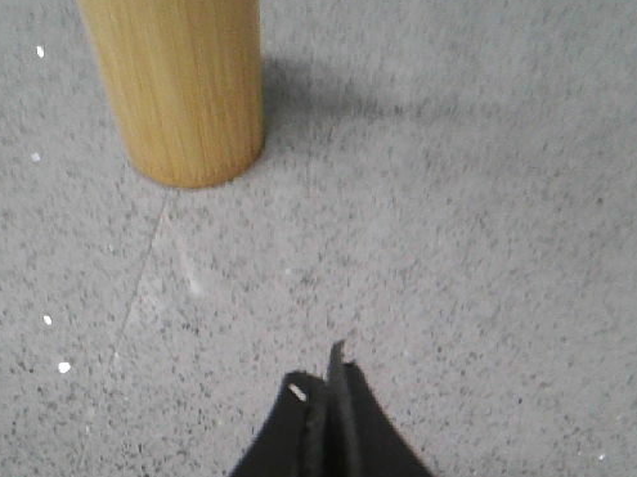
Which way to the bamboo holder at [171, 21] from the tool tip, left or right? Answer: Looks like left.
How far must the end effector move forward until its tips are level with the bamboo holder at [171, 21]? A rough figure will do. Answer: Roughly 18 cm.
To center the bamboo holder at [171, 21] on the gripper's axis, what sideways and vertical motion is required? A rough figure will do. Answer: Move the gripper 6 cm to the left and 7 cm up.
